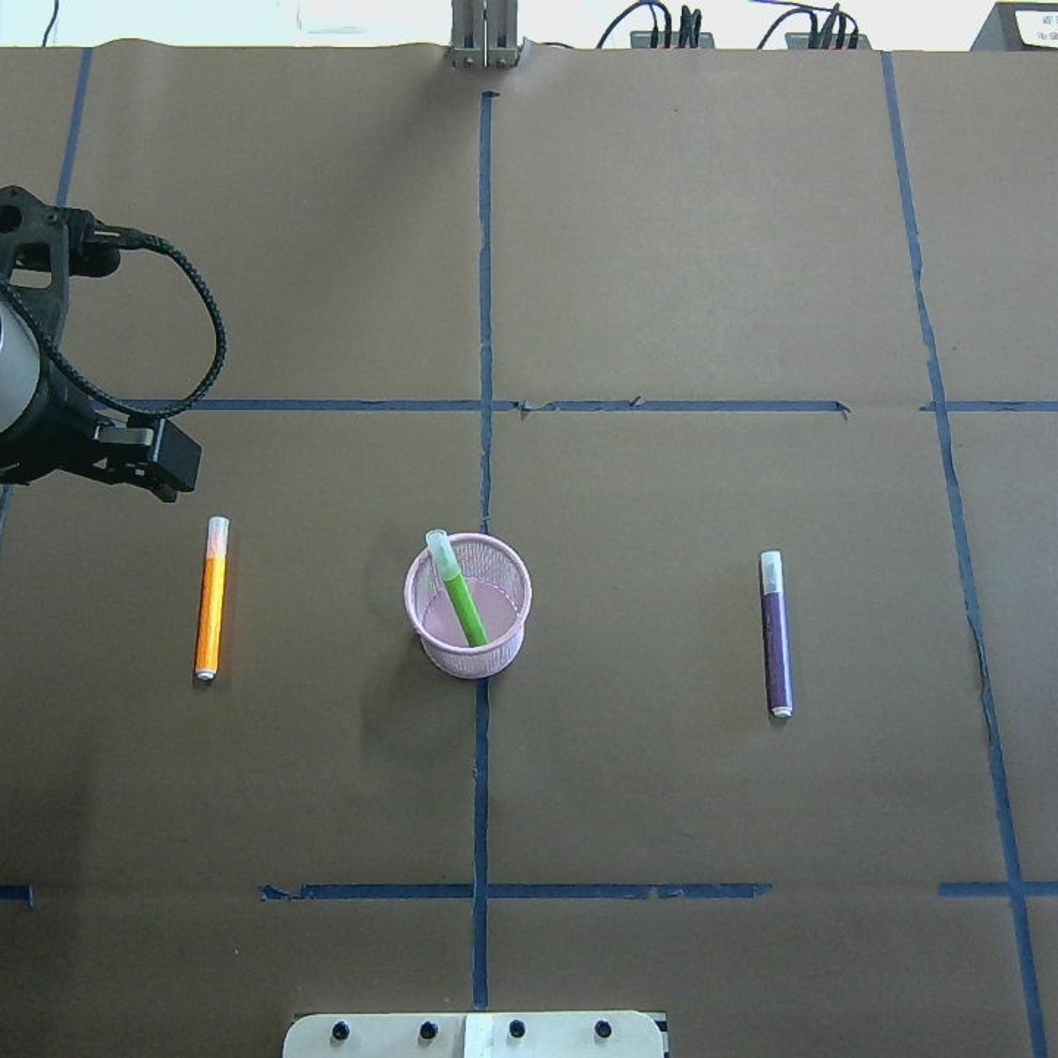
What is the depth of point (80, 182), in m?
0.972
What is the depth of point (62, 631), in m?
0.822
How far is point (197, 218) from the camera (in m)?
0.967
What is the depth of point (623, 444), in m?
0.888
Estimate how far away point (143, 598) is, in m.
0.831
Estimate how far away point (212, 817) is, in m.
0.769
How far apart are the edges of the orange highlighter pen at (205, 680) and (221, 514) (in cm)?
13.7
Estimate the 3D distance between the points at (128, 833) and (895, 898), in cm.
57.0
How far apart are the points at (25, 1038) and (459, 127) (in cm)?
85.0
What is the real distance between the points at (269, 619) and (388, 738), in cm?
13.8
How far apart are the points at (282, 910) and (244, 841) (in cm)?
5.8
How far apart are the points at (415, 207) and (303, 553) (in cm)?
35.4
